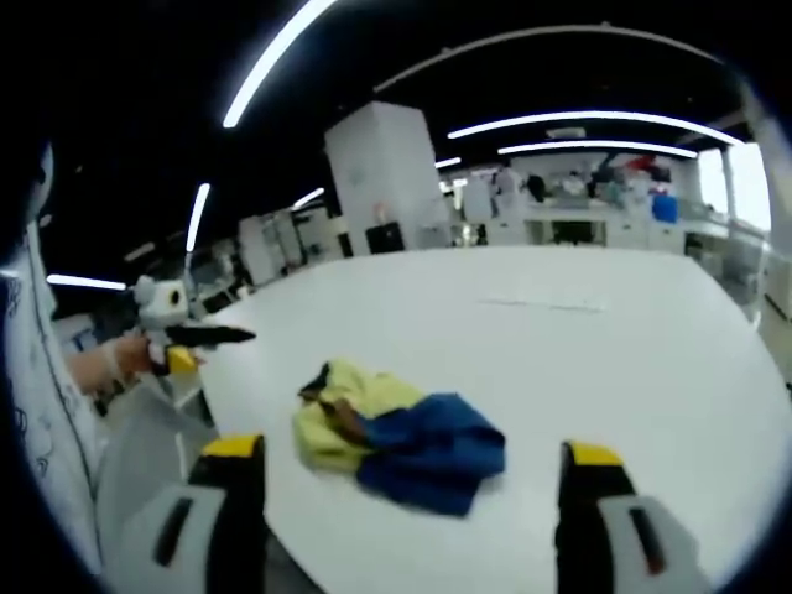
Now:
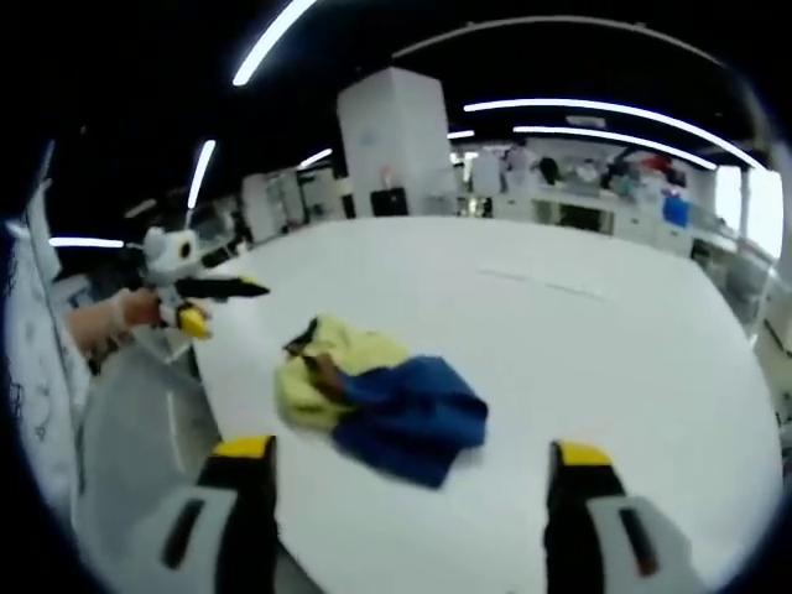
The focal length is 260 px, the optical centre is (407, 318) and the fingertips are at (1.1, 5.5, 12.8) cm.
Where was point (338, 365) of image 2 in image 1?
[355, 409]
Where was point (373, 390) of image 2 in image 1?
[392, 431]
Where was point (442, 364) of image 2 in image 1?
[458, 400]
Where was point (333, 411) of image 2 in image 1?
[354, 454]
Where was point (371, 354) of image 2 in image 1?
[386, 396]
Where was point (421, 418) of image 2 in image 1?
[441, 454]
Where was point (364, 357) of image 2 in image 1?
[380, 399]
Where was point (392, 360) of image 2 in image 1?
[408, 400]
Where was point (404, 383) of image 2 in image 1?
[422, 421]
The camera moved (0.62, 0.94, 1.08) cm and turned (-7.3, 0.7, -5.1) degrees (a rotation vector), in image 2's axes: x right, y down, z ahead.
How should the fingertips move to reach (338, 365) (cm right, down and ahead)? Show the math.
Same point in image 1: (355, 409)
Lens distortion: small
With the camera's turn undone = (355, 409) rotated by (7.3, -0.7, 5.1) degrees = (347, 369)
Disparity in x = 347 − 338 = 9 px, too small to triangulate
Depth ≈ 26.2 cm
Right of the camera ≈ -7.2 cm
Down from the camera ≈ 4.9 cm
Offset = (right, down, depth) − fingertips = (-7.2, 4.9, 26.2) − (1.1, 5.5, 12.8) = (-8.3, -0.6, 13.4) cm
Between the fingers? no
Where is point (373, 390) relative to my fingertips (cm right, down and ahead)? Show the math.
Same point in image 1: (392, 431)
Lens distortion: small
With the camera's turn undone = (392, 431) rotated by (7.3, -0.7, 5.1) degrees = (381, 392)
Disparity in x = 381 − 373 = 8 px, too small to triangulate
Depth ≈ 23.7 cm
Right of the camera ≈ -3.2 cm
Down from the camera ≈ 6.8 cm
Offset = (right, down, depth) − fingertips = (-3.2, 6.8, 23.7) − (1.1, 5.5, 12.8) = (-4.3, 1.3, 10.9) cm
Between the fingers? no
